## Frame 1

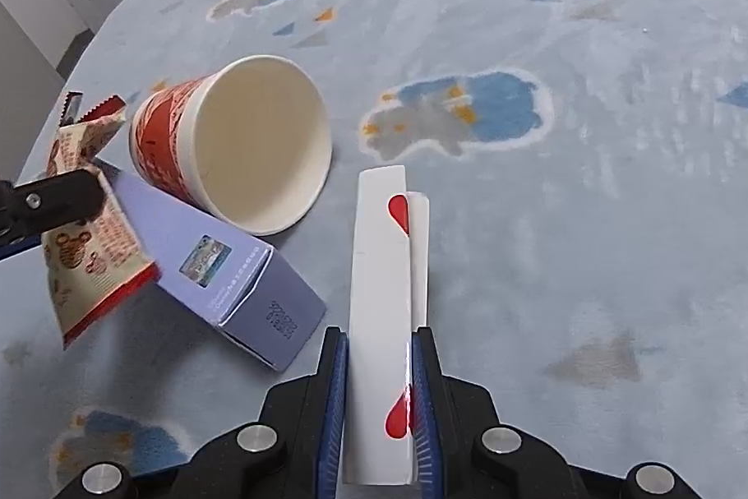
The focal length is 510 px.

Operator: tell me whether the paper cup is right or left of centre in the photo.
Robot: Left
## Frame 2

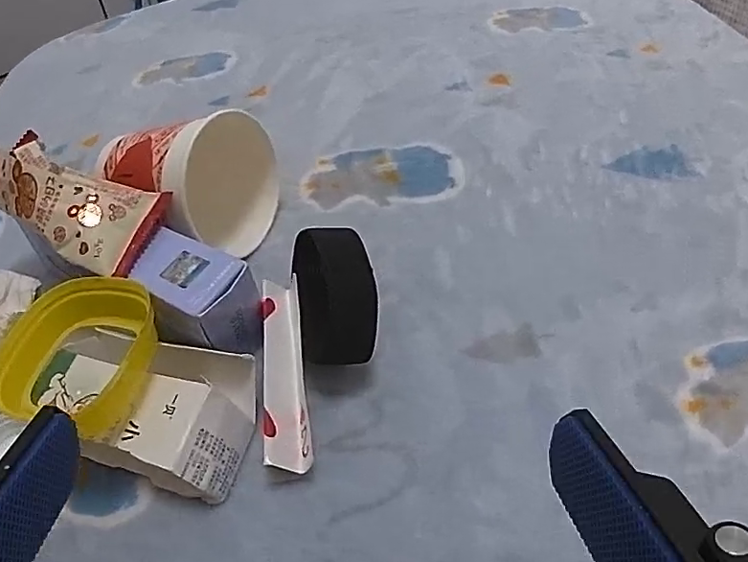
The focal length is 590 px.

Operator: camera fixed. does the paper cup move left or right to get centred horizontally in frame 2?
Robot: Right
